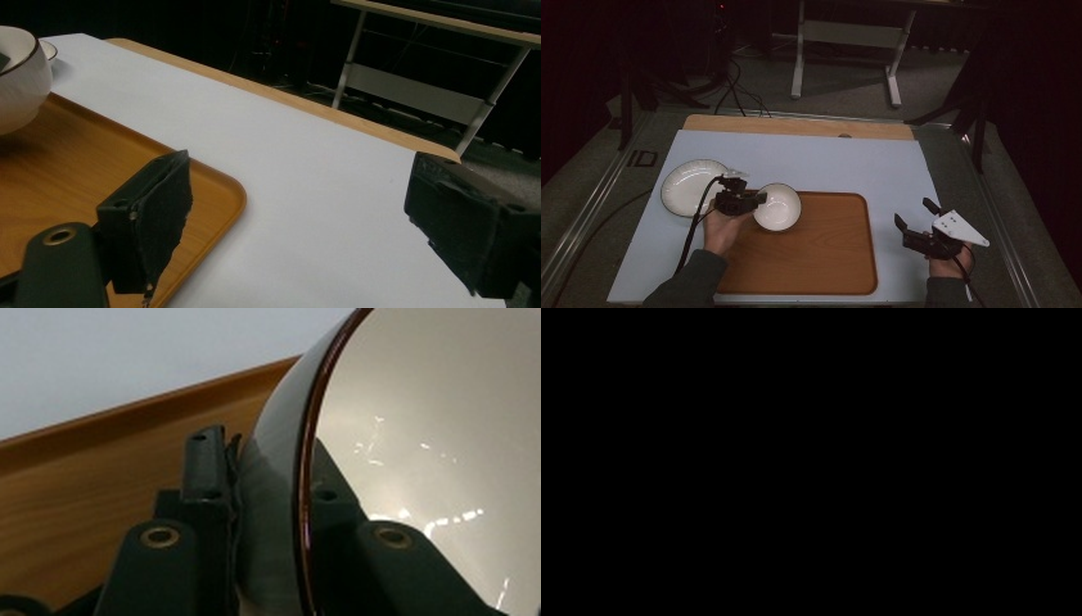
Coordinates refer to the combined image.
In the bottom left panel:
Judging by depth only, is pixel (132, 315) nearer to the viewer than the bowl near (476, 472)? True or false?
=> false
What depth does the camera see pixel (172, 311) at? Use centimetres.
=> The camera is 21.0 cm from pixel (172, 311).
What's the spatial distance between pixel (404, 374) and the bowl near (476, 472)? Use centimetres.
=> Estimated: 3.8 cm.
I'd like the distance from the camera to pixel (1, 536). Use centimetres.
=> 13.6 cm.
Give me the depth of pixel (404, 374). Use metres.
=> It's 0.126 m away.
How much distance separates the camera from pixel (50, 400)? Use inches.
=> Looks like 6.5 in.
